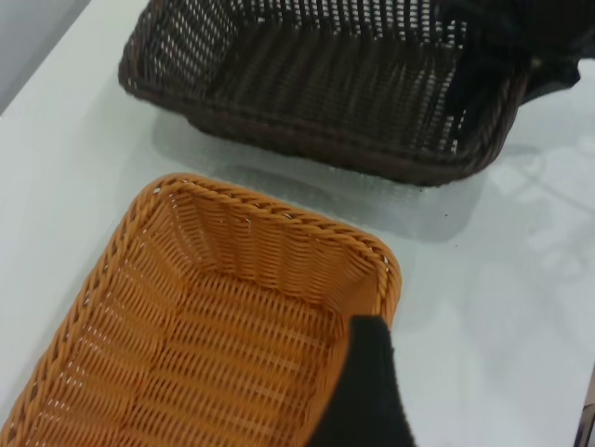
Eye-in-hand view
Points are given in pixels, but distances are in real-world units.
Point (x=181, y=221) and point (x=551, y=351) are thirty centimetres apart.
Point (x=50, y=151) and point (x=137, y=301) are twenty-two centimetres apart.
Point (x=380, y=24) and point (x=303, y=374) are thirty-five centimetres apart.
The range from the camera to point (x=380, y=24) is fifty-seven centimetres.
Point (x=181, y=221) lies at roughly forty-two centimetres from the camera.
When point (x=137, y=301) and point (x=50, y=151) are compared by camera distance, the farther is point (x=50, y=151).
